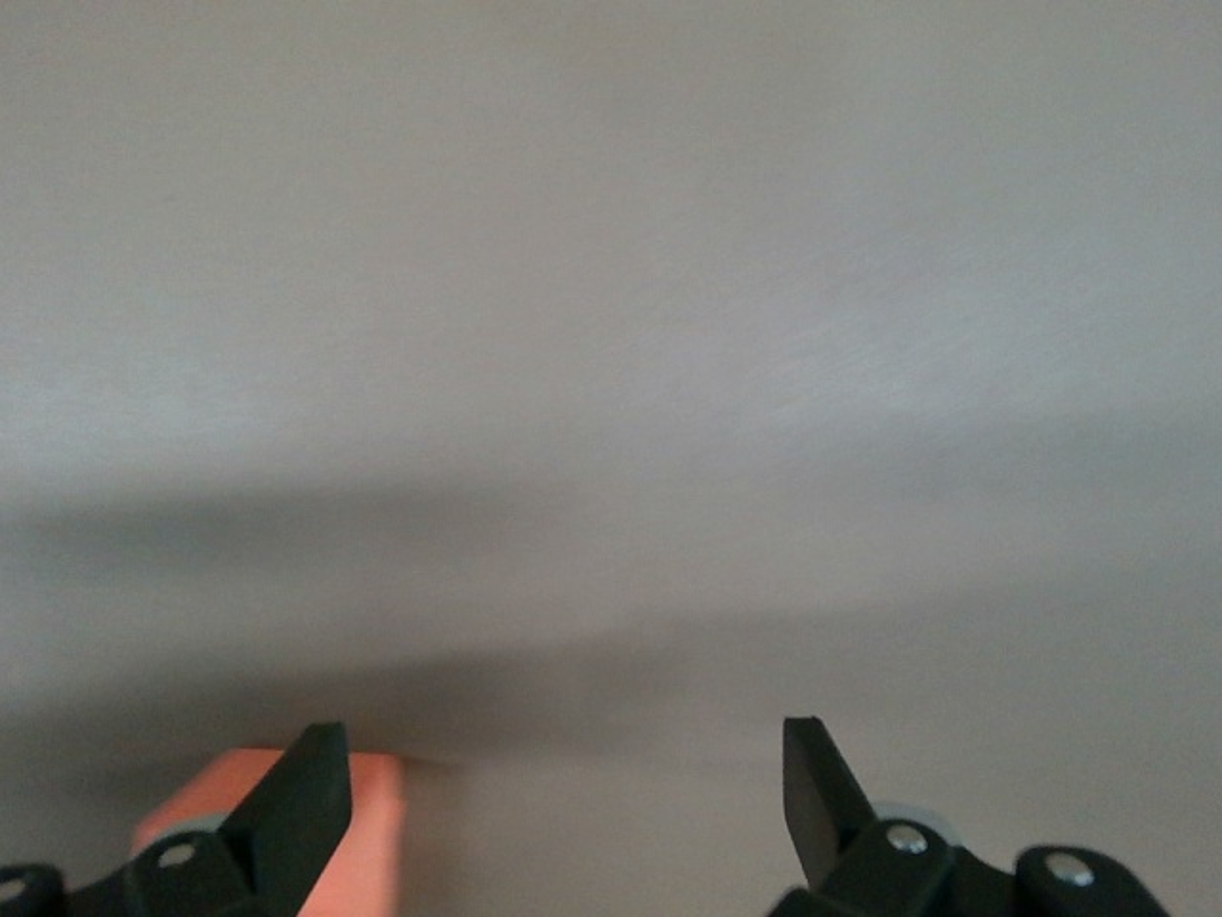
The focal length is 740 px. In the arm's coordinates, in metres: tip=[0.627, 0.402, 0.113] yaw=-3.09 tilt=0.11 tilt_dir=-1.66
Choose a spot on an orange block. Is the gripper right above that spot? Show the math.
Orange block: pixel (358, 887)
Going straight down, the gripper lands at: (579, 626)
Offset right in the image ≈ -0.076 m
Offset up in the image ≈ -0.085 m
Image right, in the arm's axes = (cos(yaw), sin(yaw)) = (cos(-3.09), sin(-3.09)) = (-0.999, -0.052)
Image up, in the arm's axes = (-sin(yaw), cos(yaw)) = (0.052, -0.999)
Move = offset right × image right + offset up × image up = -0.076 × (-0.999, -0.052) + (-0.085) × (0.052, -0.999) = (0.072, 0.089) m
Target = tip + move = (0.627, 0.402) + (0.072, 0.089) = (0.699, 0.491) m
Distance to move = √(0.072² + 0.089²) = 0.114 m
Lined up (within 0.02 m)? 0.114 ≥ 0.02, so no
